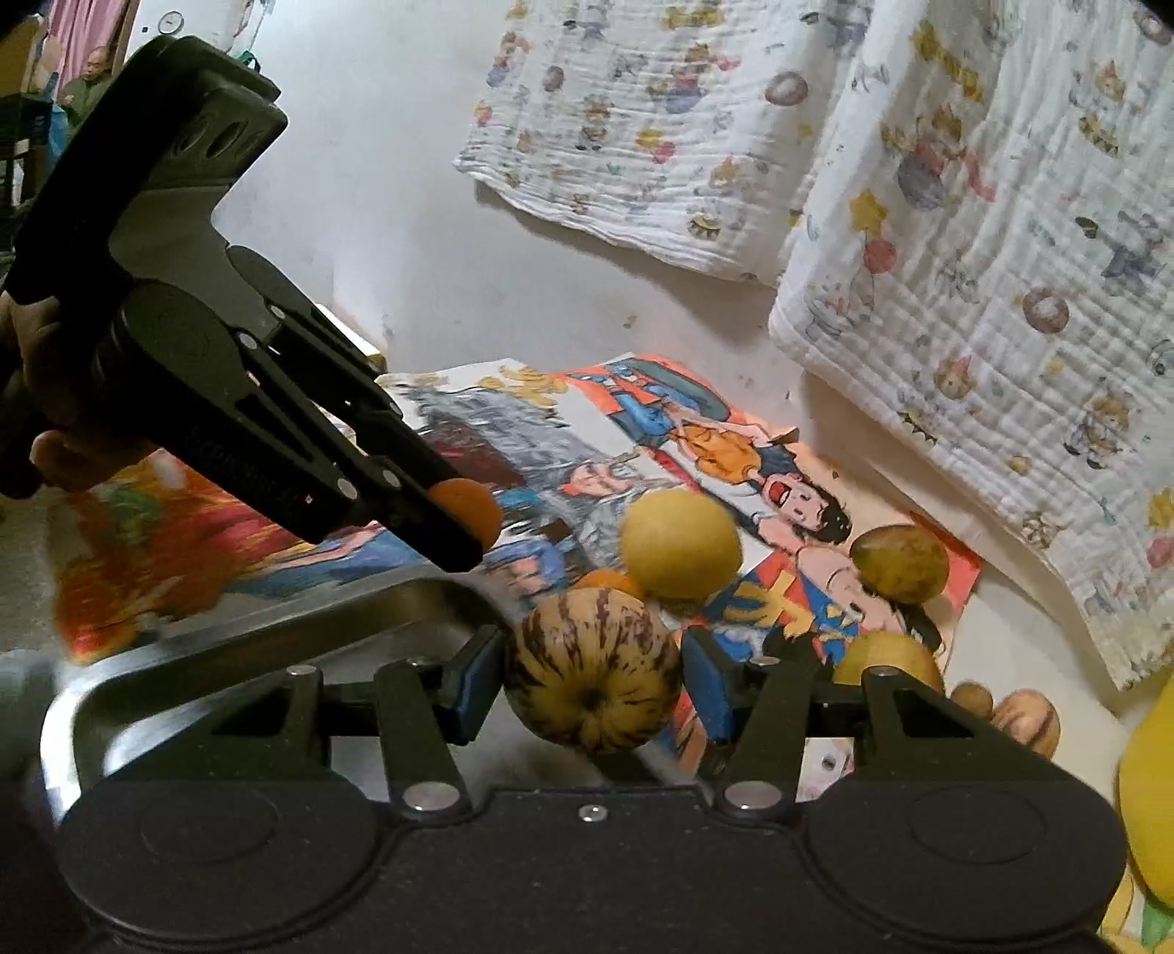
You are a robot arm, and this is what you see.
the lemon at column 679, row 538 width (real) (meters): 0.058
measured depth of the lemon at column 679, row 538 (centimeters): 25.4
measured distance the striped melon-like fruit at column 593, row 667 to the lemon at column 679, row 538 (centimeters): 13.9
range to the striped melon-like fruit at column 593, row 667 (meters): 0.123
